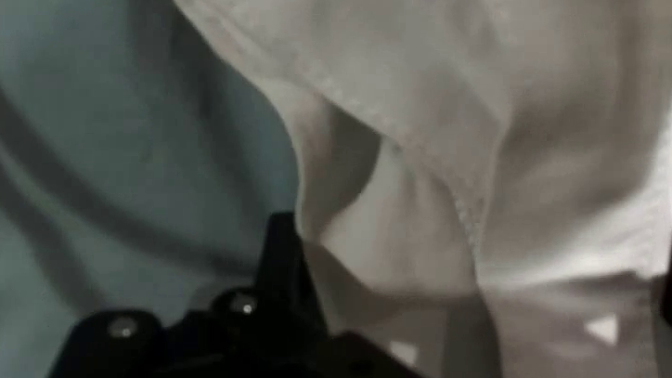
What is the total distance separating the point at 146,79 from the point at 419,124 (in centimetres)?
6.1

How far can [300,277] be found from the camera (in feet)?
0.454

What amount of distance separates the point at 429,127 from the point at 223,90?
0.046 meters

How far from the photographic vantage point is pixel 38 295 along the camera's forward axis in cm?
15.6

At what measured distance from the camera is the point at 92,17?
150mm

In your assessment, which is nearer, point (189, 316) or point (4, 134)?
point (189, 316)

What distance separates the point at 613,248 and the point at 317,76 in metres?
0.072

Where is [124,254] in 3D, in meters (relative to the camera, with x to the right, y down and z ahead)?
(-0.047, 0.014, 0.155)

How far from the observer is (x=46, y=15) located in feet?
0.490

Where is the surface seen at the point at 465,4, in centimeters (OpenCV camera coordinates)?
(2.7, -3.8, 13.8)

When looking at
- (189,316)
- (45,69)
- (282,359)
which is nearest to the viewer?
(282,359)

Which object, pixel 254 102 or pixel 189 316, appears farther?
pixel 254 102

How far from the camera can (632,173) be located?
0.138 meters

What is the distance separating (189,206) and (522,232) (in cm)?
7.3

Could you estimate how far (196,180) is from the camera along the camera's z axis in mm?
154

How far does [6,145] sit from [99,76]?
2.6cm

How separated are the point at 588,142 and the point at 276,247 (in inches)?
2.65

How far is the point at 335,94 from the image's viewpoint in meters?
0.143

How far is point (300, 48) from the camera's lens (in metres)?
0.142

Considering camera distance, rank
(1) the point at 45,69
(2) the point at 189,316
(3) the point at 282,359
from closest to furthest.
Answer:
(3) the point at 282,359
(2) the point at 189,316
(1) the point at 45,69

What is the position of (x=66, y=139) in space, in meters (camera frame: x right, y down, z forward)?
(-0.059, -0.011, 0.152)

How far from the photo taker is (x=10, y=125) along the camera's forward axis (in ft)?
0.499
